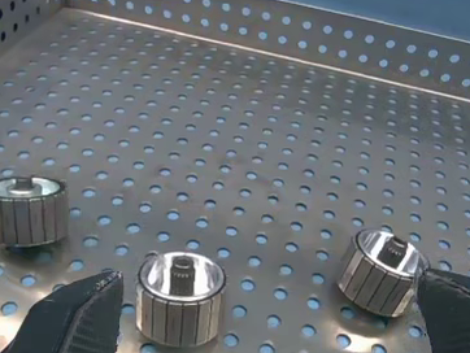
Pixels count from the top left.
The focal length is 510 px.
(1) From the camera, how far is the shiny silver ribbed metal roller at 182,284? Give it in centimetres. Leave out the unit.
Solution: 20.9
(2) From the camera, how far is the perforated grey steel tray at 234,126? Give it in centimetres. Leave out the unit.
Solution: 35.0
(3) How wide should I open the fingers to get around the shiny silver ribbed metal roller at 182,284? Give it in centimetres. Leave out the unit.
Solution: 3.6
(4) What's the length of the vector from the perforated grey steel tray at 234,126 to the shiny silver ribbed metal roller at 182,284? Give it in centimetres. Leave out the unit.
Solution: 17.1
